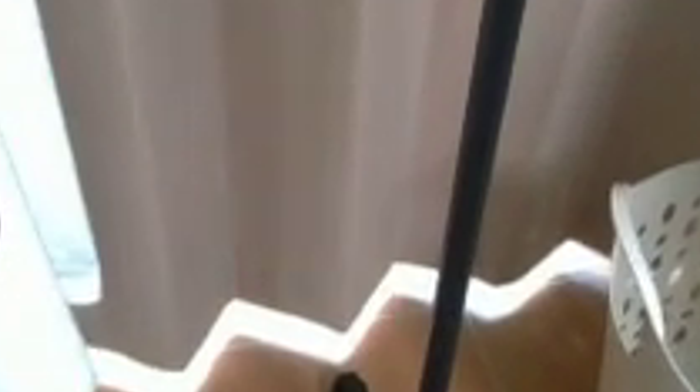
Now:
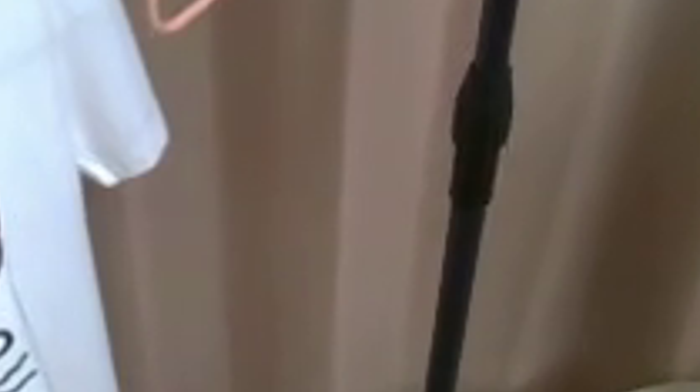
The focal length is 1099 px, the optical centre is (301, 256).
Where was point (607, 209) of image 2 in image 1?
out of view
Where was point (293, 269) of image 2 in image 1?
[297, 8]
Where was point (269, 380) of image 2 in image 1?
[271, 152]
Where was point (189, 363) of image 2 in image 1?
[177, 126]
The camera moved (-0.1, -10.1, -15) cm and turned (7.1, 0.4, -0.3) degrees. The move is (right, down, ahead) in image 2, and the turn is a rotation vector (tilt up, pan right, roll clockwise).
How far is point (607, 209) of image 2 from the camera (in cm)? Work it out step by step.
In image 1: out of view, so can't triangulate
Depth by eye ≈ 110.5 cm
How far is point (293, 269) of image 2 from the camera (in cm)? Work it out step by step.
In image 1: (297, 8)
Lens distortion: small
Without the rotation = (297, 8) rotated by (-7.1, -0.4, 0.3) degrees = (290, 148)
Parallax in y = 148 − 269 = -121 px
Pixels from centre = 148 − 256 = -108 px
Depth = (focal length × move down − pixels from centre × move ahead) / parallax = (1099 × (-10.1) − (-108) × (-15)) / (-121) = (-11099.9 − 1620) / (-121) = -12719.9 / (-121) = 105.1 cm
